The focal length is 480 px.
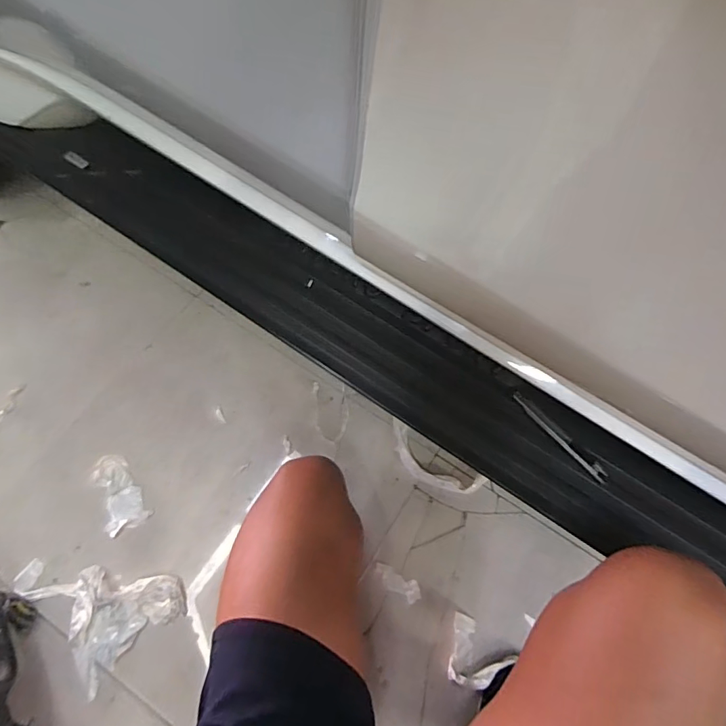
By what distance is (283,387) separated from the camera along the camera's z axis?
0.972 meters

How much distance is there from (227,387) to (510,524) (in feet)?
1.975

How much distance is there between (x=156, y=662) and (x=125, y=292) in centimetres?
71.6

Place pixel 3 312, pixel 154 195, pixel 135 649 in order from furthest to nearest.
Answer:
pixel 3 312, pixel 135 649, pixel 154 195

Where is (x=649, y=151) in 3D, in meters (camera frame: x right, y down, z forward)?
(0.144, -0.107, 0.244)

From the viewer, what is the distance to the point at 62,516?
33.60 inches

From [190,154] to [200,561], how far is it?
0.661 meters

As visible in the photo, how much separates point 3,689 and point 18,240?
2.901 ft

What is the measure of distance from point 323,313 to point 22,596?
700mm

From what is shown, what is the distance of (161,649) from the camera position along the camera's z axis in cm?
79.5

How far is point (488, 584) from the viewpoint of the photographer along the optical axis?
0.864 m

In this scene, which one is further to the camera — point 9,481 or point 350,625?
point 9,481

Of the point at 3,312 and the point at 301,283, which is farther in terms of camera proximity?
the point at 3,312

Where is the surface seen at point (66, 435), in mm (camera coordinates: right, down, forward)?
(-555, 136, 904)

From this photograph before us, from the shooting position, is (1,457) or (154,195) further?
(1,457)

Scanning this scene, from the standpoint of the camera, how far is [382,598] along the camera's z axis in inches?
32.75

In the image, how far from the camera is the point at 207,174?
562 mm

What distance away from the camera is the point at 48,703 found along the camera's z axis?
2.501 ft

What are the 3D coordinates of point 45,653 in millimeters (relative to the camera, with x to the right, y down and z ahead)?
(-516, 471, 785)

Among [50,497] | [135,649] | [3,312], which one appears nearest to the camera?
[135,649]

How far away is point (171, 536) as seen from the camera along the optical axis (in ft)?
2.814

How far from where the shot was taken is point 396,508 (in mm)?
887

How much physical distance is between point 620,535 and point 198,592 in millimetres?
672
